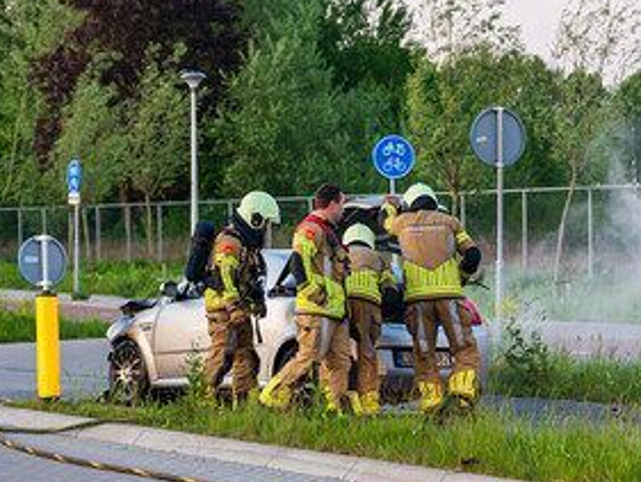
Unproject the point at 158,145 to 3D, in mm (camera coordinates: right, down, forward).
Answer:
(-4135, -2447, 50276)

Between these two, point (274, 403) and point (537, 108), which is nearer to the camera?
point (274, 403)

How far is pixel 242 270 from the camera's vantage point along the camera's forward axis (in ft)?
51.6

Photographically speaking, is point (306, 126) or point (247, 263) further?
point (306, 126)

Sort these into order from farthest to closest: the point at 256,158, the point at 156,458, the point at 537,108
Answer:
1. the point at 256,158
2. the point at 537,108
3. the point at 156,458

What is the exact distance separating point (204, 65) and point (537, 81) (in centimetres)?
1772

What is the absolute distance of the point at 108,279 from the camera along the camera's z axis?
43183mm

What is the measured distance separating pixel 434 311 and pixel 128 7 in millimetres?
36430

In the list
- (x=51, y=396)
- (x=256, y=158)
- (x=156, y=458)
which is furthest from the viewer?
(x=256, y=158)

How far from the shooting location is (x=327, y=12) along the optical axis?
223ft

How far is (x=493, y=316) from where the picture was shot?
21.2 meters

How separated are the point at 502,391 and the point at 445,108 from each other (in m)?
19.0

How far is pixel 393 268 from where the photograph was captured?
1574cm

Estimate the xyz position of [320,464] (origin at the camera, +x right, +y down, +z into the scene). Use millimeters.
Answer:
(-2, 1501, 13322)

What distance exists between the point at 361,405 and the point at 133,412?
2253mm

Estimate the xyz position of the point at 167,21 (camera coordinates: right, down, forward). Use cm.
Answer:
(-397, -569, 5106)

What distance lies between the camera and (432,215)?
1479cm

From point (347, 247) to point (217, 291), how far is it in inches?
53.1

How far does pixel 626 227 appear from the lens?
37.7m

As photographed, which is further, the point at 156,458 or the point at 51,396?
the point at 51,396

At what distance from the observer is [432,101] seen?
36056mm

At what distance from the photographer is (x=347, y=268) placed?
48.7 feet

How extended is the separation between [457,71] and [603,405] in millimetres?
20272
